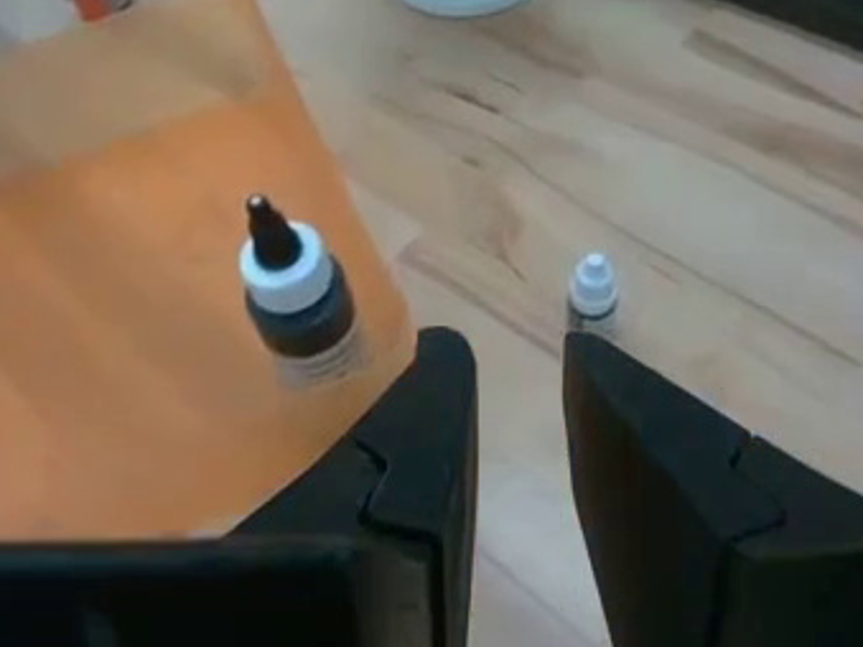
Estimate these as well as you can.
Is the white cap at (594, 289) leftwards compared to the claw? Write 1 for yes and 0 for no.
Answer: 0
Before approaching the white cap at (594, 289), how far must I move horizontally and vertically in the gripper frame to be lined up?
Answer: right 4.7 cm, down 7.9 cm
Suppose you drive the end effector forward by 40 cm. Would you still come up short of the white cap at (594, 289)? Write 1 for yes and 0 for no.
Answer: 0
